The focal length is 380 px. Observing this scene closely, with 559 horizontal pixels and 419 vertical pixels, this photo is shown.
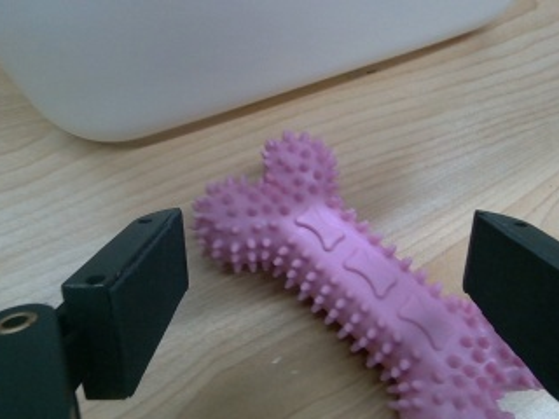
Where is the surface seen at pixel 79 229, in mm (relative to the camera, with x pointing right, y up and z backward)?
(-77, -8, -148)

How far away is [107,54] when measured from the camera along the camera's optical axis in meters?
0.12

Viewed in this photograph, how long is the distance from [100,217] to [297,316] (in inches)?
3.39

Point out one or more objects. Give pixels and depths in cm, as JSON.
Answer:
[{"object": "pink spiky bone-shaped toy", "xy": [348, 278], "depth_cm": 12.2}]

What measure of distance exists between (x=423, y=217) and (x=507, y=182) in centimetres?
4.6

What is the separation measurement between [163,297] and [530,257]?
76 millimetres

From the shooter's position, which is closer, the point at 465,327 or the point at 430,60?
the point at 465,327

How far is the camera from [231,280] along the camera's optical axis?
0.14 m

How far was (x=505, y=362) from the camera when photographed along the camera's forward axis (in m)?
0.10

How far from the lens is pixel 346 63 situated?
0.574 ft

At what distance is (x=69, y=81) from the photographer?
0.13 metres

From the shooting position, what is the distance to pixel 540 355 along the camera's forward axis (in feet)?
0.23

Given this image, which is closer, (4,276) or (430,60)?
(4,276)

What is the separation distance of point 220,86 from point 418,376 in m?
0.12

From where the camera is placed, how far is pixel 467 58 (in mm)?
205

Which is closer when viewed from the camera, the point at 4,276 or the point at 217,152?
the point at 4,276

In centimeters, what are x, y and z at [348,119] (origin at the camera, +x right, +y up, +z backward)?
(3.3, 4.3, -18.0)

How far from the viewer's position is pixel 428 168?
169mm
